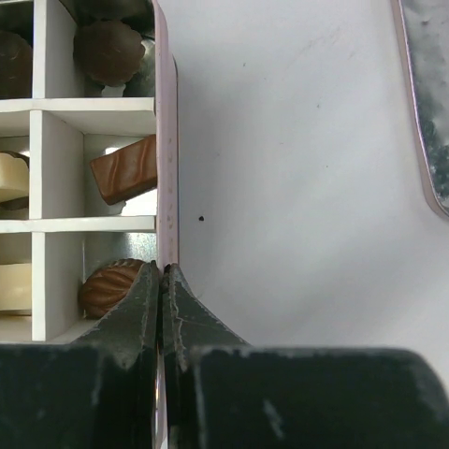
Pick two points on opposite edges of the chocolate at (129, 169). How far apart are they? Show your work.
True span ≈ 2.1 cm
Edge pixels: (121, 149), (139, 194)
Span in the image = √((139 − 121)² + (194 − 149)²) = 48 px
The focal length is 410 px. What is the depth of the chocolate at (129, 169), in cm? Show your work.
Distance = focal length × true span ÷ span in the image = 410 × 2.1 ÷ 48 = 17.9 cm
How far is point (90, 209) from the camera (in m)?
0.19
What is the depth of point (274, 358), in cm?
3.3
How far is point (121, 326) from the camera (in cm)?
8.7
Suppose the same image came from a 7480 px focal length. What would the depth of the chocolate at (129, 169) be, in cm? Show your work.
Distance = focal length × true span ÷ span in the image = 7480 × 2.1 ÷ 48 = 327.2 cm
